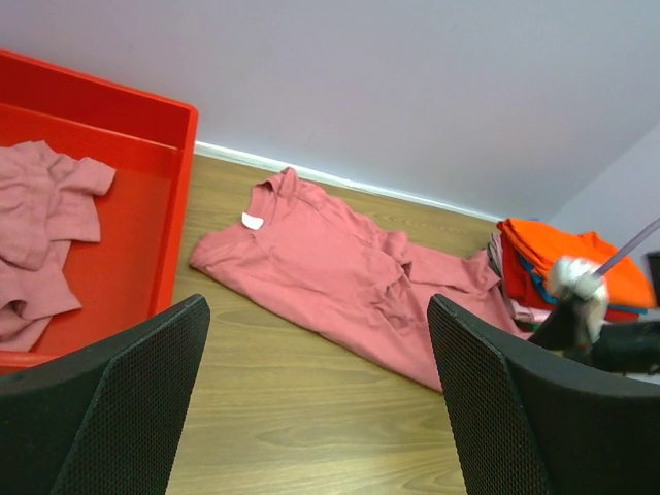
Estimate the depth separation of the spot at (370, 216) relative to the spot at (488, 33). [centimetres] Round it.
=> 13 cm
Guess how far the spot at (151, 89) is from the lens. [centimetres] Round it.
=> 62 cm
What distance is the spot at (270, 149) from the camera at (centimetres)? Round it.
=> 74 cm
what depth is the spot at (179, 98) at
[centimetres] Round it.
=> 64 cm
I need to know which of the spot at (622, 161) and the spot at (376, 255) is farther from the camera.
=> the spot at (622, 161)
